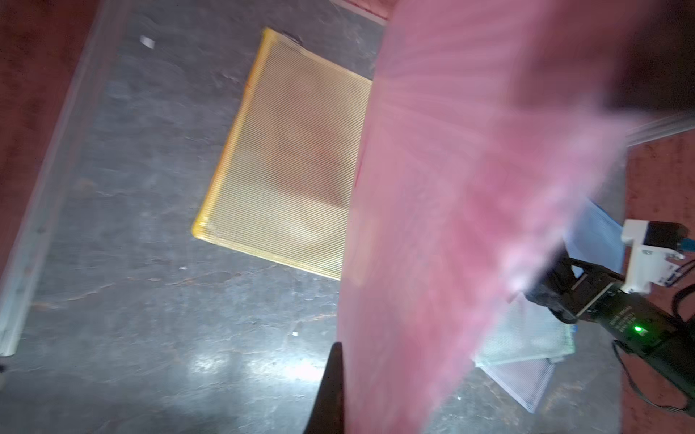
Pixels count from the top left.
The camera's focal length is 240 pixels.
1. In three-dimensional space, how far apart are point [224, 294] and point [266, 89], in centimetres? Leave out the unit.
31.1
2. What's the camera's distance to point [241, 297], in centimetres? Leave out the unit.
36.3
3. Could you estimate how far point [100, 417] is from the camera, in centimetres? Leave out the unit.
30.6
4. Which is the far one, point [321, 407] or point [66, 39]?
point [66, 39]
